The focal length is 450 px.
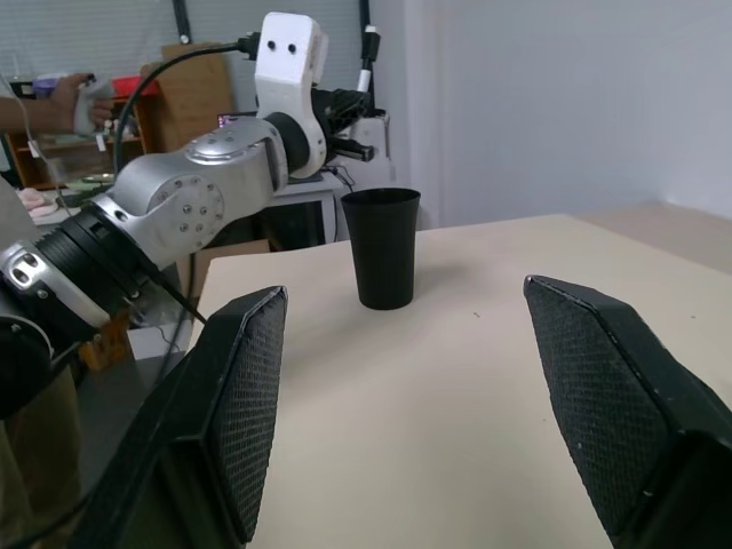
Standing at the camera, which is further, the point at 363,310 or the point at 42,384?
the point at 363,310

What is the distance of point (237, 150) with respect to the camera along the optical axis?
0.294 m

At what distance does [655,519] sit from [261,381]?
0.063m

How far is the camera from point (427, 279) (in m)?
0.527

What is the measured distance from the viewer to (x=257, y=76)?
330mm

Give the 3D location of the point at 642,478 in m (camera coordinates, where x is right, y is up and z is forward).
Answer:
(0.039, -0.029, 0.061)

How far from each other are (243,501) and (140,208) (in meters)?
0.237

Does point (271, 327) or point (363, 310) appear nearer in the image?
point (271, 327)

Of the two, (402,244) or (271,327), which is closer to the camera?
(271,327)

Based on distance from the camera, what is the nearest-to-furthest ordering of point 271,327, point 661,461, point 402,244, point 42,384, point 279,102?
point 661,461 < point 271,327 < point 42,384 < point 279,102 < point 402,244

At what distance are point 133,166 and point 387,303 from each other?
27.1 centimetres

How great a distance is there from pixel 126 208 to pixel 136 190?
0.042 ft

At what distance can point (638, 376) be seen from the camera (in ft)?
0.205

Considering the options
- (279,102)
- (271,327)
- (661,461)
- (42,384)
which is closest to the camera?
(661,461)

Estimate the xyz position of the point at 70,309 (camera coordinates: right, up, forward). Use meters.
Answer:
(-0.165, -0.021, 0.252)

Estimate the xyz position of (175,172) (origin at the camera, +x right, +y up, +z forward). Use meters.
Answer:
(-0.112, 0.062, 0.272)

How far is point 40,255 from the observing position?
245 mm

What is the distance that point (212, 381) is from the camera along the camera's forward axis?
0.206 feet

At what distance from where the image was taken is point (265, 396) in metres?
0.082

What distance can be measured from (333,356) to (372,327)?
6.0 centimetres

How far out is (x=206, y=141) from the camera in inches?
11.76

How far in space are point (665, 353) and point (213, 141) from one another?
0.292 meters

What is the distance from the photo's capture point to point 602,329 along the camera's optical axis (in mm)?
71
